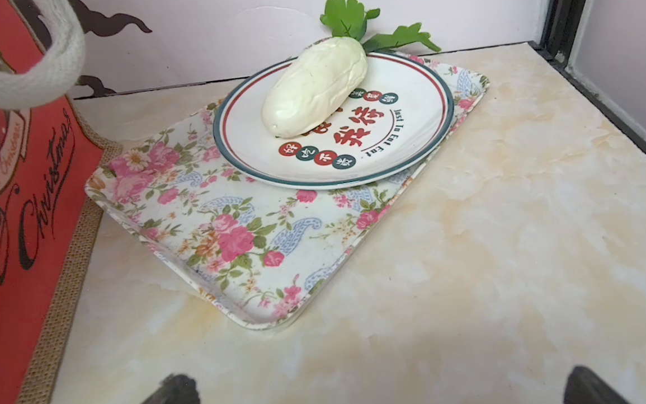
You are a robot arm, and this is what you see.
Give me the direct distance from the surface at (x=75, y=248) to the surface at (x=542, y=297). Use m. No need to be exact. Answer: 0.30
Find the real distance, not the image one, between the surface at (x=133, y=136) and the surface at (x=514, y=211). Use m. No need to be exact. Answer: 0.35
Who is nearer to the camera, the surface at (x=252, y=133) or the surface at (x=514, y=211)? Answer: surface at (x=514, y=211)
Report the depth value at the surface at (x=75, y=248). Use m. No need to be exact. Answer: 0.29
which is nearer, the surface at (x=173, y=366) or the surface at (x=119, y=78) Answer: surface at (x=173, y=366)
